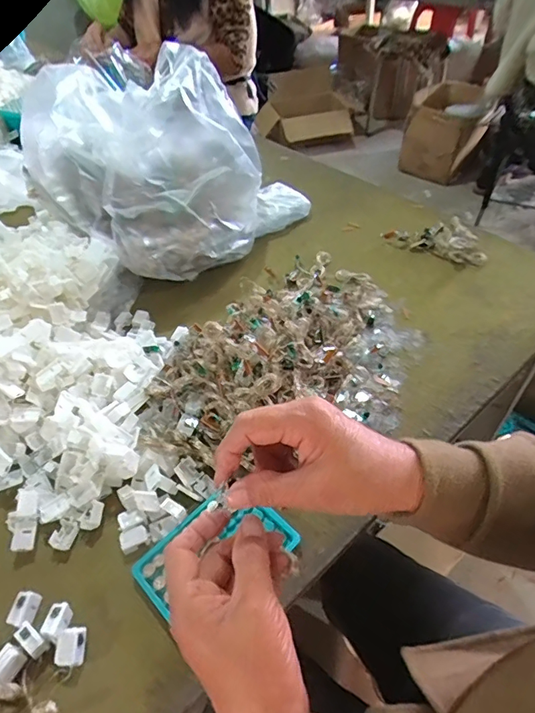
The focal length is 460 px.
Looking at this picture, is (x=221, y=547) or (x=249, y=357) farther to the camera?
(x=249, y=357)

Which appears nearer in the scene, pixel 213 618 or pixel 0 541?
pixel 213 618

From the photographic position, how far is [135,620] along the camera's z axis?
0.397 meters

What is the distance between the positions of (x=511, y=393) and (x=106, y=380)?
0.625 meters

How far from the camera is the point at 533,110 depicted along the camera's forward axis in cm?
148.2

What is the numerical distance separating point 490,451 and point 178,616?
22.2 centimetres

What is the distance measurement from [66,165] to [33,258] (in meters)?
0.143

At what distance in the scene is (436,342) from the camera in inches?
23.21

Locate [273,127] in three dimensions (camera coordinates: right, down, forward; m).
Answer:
(0.034, -1.210, 2.421)

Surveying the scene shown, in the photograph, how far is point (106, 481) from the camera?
0.477 m

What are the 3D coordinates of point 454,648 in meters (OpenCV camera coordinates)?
(0.188, 0.294, 0.461)

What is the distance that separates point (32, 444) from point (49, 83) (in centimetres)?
49.7

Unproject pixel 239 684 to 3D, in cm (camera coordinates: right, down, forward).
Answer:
(-1.5, 17.6, 24.6)

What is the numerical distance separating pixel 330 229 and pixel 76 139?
0.401 metres

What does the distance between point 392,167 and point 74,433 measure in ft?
7.969

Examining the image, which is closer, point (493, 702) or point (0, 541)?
point (493, 702)

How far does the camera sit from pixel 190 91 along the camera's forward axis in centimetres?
60.1

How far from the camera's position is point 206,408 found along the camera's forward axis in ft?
1.664

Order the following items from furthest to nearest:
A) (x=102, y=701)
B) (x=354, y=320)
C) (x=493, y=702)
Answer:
(x=354, y=320) → (x=102, y=701) → (x=493, y=702)

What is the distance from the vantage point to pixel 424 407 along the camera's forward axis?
1.720 ft

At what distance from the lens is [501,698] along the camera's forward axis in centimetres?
26.2

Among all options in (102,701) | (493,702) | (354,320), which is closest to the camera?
(493,702)

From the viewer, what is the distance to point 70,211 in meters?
0.639
